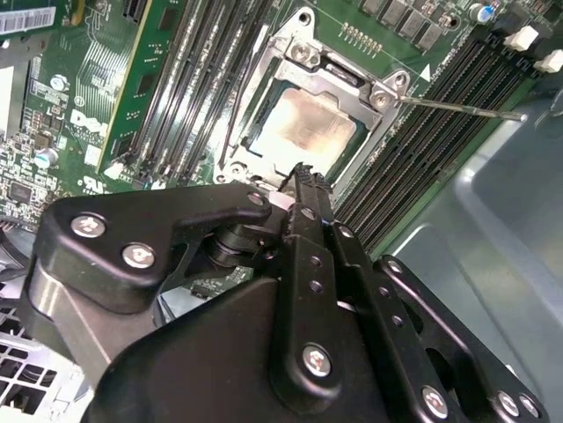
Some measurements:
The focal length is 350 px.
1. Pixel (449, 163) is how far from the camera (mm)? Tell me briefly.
Roughly 197 millimetres from the viewpoint.
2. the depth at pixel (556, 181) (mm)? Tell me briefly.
Roughly 153 millimetres from the viewpoint.
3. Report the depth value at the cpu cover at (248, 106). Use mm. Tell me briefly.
I'd estimate 178 millimetres.
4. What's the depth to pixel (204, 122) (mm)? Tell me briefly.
Roughly 183 millimetres.
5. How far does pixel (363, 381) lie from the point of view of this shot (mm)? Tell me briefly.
Around 71 millimetres.
